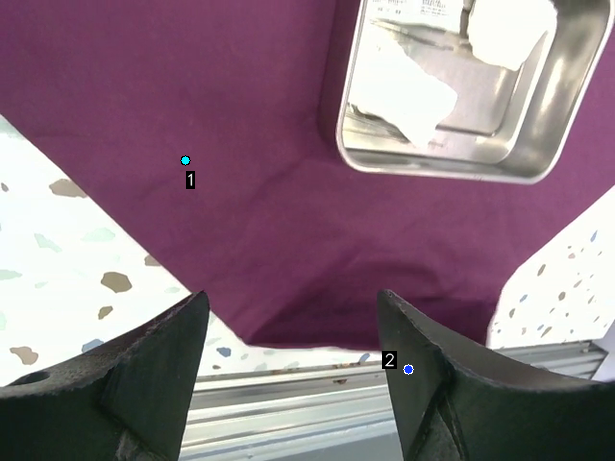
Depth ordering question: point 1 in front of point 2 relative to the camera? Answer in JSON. {"estimate": false}
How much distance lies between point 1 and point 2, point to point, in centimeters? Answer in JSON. {"estimate_cm": 20.3}
